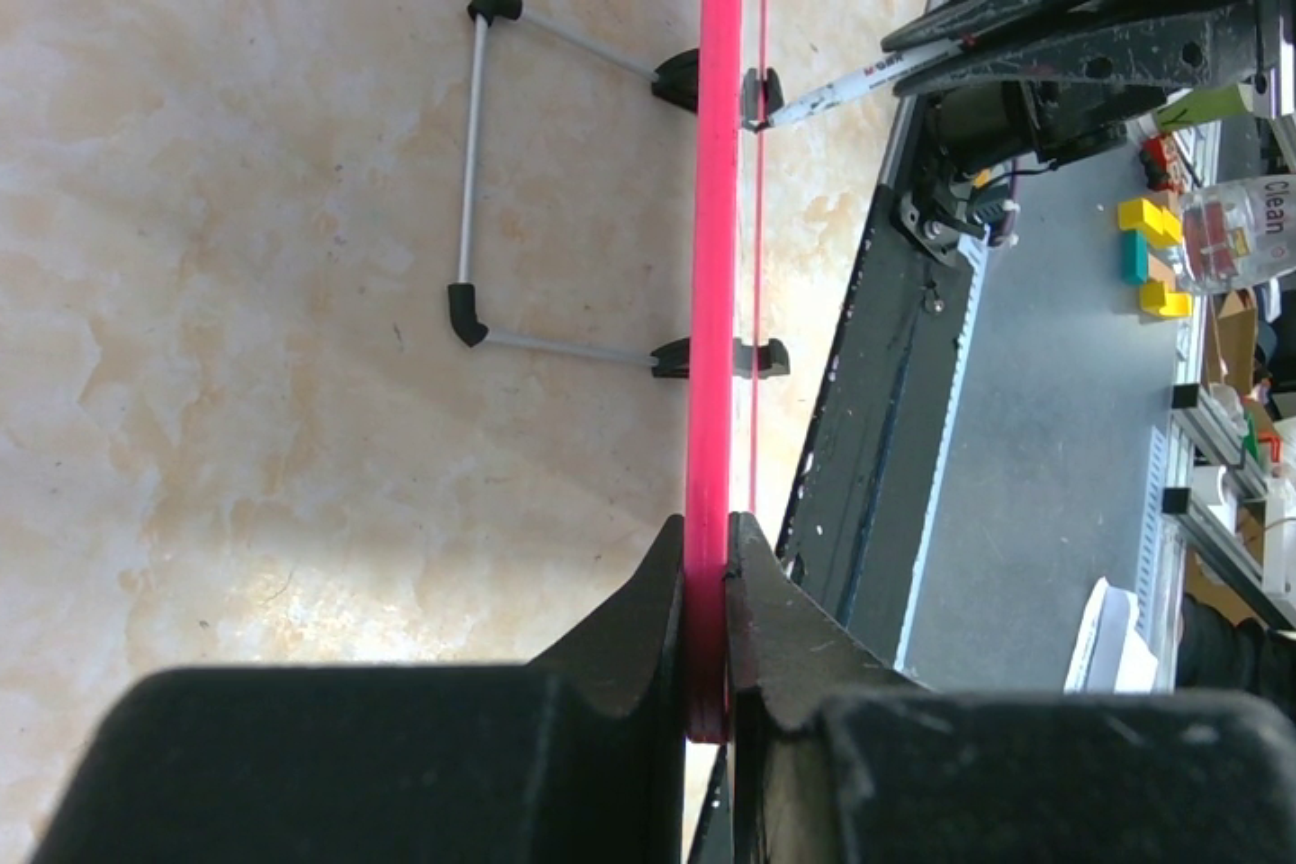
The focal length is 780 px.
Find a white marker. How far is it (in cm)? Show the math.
Location: (900, 63)
Edges: (767, 125), (951, 41)
Apparent size = √((951 - 767)² + (125 - 41)²) = 202 px
Actual size ≈ 7.5 cm
Distance from the camera = focal length · actual size / apparent size = 780 · 7.5 / 202 = 29.0 cm
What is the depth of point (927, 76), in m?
0.287
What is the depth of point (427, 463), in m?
0.309
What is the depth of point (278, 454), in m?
0.274
